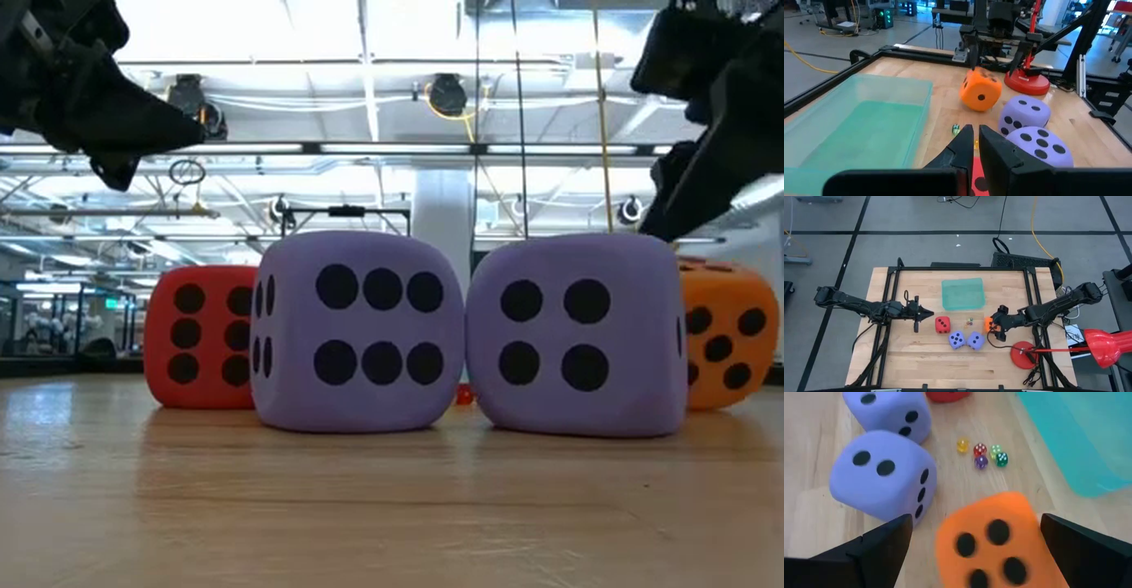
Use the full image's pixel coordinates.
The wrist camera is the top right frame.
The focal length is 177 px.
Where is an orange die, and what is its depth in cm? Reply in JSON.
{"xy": [981, 89], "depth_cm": 39.8}
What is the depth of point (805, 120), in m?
0.282
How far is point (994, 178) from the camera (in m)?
0.076
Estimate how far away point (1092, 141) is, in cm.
38.9
